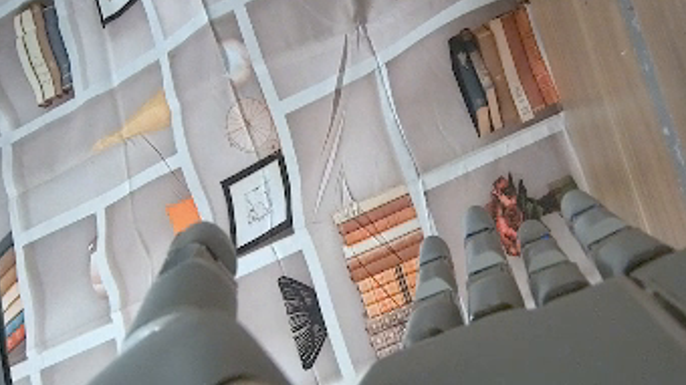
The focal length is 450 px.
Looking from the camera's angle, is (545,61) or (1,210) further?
(1,210)

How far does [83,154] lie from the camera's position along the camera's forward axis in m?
0.749

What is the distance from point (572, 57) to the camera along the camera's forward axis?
402 millimetres

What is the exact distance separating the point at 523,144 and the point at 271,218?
0.338 m

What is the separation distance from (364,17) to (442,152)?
20.6cm

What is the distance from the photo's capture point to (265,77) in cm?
64.1

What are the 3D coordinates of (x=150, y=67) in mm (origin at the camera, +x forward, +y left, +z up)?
(713, 269, 166)

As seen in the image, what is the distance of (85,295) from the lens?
28.18 inches

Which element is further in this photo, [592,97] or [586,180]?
[586,180]

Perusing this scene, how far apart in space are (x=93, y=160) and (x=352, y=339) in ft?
1.515

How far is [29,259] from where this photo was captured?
761 mm

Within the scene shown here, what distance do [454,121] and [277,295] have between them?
308 mm

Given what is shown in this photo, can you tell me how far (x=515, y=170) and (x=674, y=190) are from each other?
0.267 m

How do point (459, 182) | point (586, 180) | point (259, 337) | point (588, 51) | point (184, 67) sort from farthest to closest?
point (184, 67)
point (259, 337)
point (459, 182)
point (586, 180)
point (588, 51)

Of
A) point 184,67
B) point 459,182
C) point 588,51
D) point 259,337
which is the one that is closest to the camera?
point 588,51

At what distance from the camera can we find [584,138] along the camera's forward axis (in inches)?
16.94

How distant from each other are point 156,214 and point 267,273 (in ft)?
0.607

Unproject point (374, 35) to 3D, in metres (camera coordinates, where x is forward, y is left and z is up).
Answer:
(0.605, -0.046, 0.193)

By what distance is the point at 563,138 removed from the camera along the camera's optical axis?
501 mm

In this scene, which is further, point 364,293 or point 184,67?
point 184,67

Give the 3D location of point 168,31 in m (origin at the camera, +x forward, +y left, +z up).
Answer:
(0.699, 0.240, 0.212)

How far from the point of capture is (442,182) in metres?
0.545

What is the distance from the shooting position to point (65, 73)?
0.791 meters
